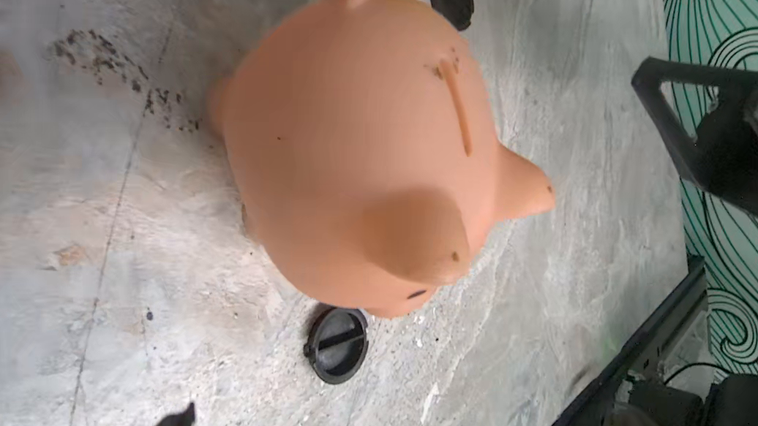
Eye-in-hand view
To fit around the pig @ (377, 177), the fingers should spread 102 millimetres.
